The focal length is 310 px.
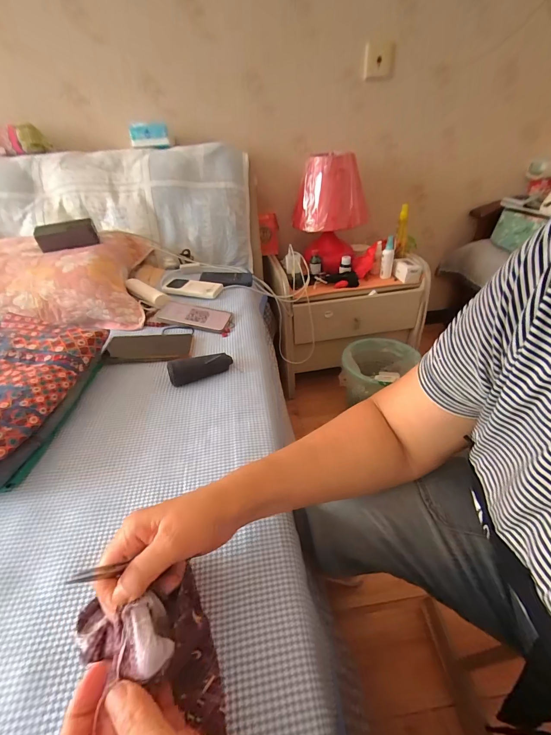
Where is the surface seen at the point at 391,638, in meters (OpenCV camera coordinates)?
(0.237, 0.553, 0.637)

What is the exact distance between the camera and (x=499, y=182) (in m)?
1.27

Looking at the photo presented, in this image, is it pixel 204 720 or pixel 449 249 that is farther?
pixel 449 249

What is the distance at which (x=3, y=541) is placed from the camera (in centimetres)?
43.9

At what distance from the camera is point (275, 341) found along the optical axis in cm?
109.7

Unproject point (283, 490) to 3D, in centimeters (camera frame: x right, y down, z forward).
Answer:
(0.8, 12.2, 30.8)

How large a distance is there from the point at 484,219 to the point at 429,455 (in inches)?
47.46

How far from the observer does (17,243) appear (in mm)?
788

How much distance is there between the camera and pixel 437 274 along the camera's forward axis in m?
1.43

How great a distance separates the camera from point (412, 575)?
0.40m

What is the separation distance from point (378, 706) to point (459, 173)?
1.62 m

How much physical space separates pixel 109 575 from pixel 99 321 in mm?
582

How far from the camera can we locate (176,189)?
0.91 m

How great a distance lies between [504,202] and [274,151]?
0.88 meters

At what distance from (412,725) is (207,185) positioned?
1304mm

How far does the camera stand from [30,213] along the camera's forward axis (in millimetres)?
874

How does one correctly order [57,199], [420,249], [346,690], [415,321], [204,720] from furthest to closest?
[420,249]
[415,321]
[57,199]
[346,690]
[204,720]

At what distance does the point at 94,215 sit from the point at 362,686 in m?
1.29

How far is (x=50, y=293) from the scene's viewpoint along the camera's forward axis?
2.160 feet

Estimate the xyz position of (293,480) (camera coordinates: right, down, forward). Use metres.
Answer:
(0.018, 0.114, 0.314)

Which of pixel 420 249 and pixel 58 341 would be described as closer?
pixel 58 341

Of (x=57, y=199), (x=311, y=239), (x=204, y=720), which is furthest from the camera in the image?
(x=311, y=239)
